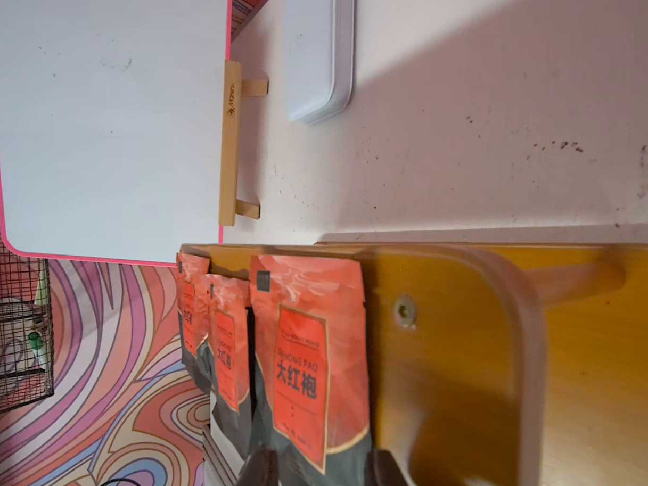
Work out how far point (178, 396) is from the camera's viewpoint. 758 millimeters
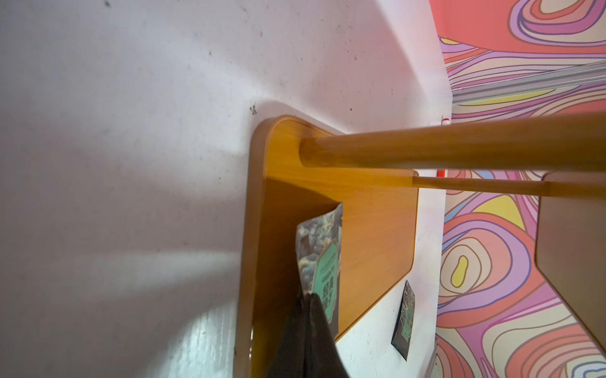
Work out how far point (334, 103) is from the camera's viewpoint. 151 millimeters
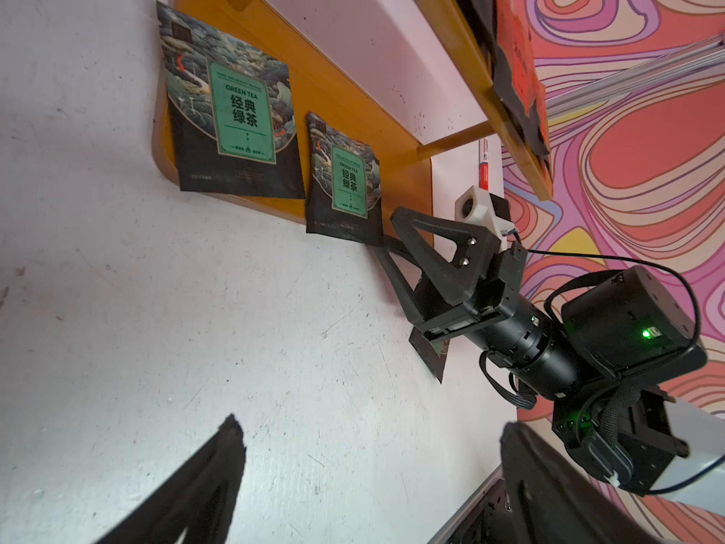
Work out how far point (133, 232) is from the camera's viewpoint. 150 millimeters
